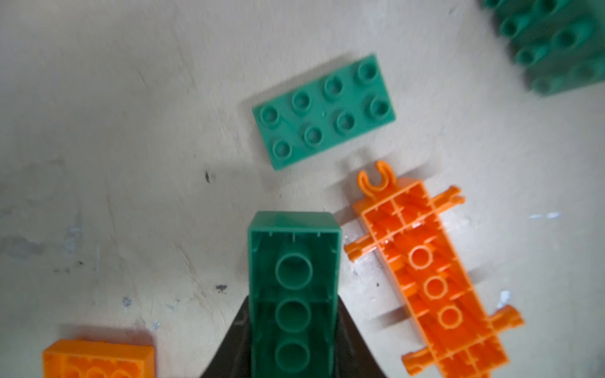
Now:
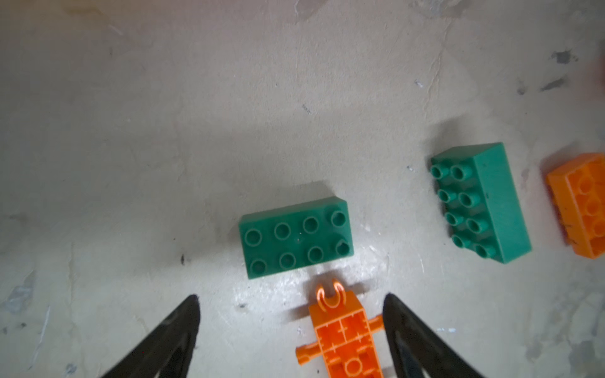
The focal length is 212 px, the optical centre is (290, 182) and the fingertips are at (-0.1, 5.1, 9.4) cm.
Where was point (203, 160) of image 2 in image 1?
[207, 64]
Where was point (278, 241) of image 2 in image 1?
[298, 114]
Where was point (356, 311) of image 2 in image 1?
[411, 185]
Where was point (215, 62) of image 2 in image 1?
out of view
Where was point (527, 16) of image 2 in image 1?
out of view
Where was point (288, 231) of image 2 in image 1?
[309, 100]
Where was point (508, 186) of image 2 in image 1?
out of view
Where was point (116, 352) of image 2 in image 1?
[162, 281]
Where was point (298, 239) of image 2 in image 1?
[322, 110]
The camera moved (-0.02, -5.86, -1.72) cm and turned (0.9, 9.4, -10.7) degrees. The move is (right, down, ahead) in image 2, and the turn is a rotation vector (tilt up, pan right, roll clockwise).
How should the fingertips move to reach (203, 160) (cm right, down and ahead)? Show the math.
Same point in image 1: (207, 64)
Lens distortion: small
Without the rotation = (207, 64) rotated by (-0.9, -9.4, 10.7) degrees = (191, 42)
Shift in y = 42 - 160 = -118 px
Pixels from centre = 42 - 182 = -140 px
Depth = (focal length · move down - pixels from centre · move ahead) / shift = (212 · (-5.86) - (-140) · (-1.72)) / (-118) = (-1242.32 - 240.8) / (-118) = -1483.12 / (-118) = 12.6 cm
Right of the camera = (x - centre x) · depth / focal length = (203 - 290) · 12.6 / 212 = -5.2 cm
Down from the camera = (y - centre y) · depth / focal length = (160 - 182) · 12.6 / 212 = -1.3 cm
Offset = (right, down, depth) - fingertips = (-5.2, -1.3, 12.6) - (-0.1, 5.1, 9.4) = (-5.1, -6.4, 3.2) cm
Would the fingertips close on that exact spot? no
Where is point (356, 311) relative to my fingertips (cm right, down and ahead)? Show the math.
Same point in image 1: (411, 185)
Lens distortion: small
Without the rotation = (411, 185) rotated by (-0.9, -9.4, 10.7) degrees = (366, 206)
Shift in y = 206 - 311 = -105 px
Pixels from centre = 206 - 182 = 24 px
Depth = (focal length · move down - pixels from centre · move ahead) / shift = (212 · (-5.86) - 24 · (-1.72)) / (-105) = (-1242.32 - (-41.28)) / (-105) = -1201.04 / (-105) = 11.4 cm
Right of the camera ≈ 3.5 cm
Down from the camera ≈ 6.5 cm
Offset = (right, down, depth) - fingertips = (3.5, 6.5, 11.4) - (-0.1, 5.1, 9.4) = (3.6, 1.4, 2.0) cm
Would the fingertips close on that exact spot? no
